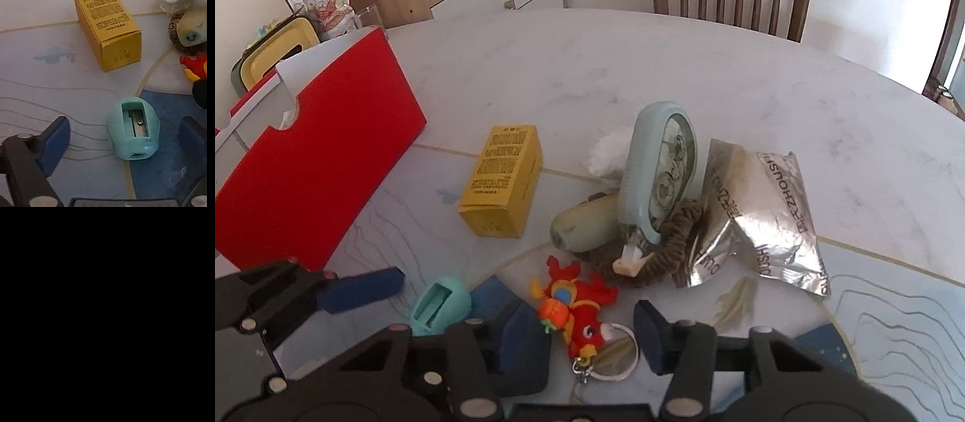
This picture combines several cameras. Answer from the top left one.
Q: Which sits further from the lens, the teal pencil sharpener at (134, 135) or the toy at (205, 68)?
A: toy
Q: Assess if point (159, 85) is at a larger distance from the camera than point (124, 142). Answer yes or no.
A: Yes.
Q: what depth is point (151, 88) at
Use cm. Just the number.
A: 19.1
